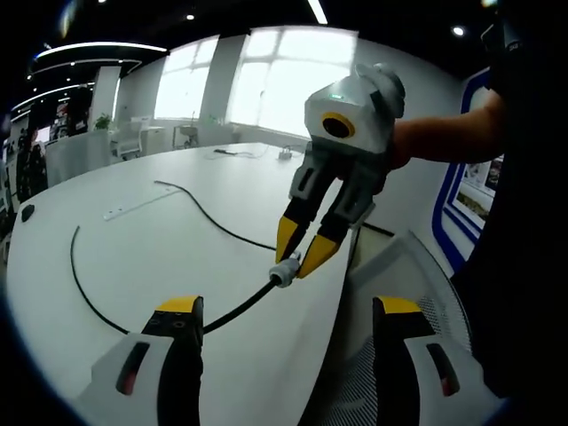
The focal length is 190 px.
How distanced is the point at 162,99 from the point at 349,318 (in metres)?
5.185

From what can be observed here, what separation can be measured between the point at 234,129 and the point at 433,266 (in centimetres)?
320.9

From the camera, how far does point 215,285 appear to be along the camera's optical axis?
0.293 metres

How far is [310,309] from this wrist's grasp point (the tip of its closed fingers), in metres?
0.208

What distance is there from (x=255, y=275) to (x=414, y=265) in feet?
0.941

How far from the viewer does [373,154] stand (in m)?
0.146

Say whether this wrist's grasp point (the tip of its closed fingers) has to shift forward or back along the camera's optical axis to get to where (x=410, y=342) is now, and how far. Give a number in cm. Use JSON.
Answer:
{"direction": "back", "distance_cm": 6.3}

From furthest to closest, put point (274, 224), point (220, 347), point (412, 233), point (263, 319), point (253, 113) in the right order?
1. point (253, 113)
2. point (274, 224)
3. point (412, 233)
4. point (263, 319)
5. point (220, 347)

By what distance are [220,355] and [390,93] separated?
33.3 cm

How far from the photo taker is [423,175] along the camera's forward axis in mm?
1830

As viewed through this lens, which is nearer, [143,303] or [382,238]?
[143,303]

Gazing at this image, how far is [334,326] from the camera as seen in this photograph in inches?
11.26

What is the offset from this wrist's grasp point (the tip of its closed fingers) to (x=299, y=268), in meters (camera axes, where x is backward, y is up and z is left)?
(-0.060, 0.008, -0.008)

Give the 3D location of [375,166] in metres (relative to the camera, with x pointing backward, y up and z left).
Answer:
(-0.159, 0.046, -0.084)

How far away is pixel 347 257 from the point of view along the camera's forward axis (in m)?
0.453

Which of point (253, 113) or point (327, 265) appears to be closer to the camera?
point (327, 265)

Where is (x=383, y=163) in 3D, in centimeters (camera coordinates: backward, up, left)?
(-15.7, 4.9, -9.2)

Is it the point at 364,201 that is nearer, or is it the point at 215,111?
the point at 364,201

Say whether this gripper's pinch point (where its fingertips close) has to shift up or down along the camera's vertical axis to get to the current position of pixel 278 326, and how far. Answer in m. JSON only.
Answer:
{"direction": "down", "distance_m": 0.111}

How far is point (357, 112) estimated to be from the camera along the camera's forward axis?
0.368 feet

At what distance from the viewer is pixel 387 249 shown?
320 millimetres

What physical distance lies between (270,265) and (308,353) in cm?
19.6

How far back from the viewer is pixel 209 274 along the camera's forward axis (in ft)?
1.021

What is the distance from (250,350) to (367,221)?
2.489 metres

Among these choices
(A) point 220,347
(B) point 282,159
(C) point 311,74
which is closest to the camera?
(A) point 220,347

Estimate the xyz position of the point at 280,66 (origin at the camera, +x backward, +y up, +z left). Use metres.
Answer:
(-2.145, 2.220, 0.093)

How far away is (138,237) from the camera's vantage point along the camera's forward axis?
33.0 centimetres
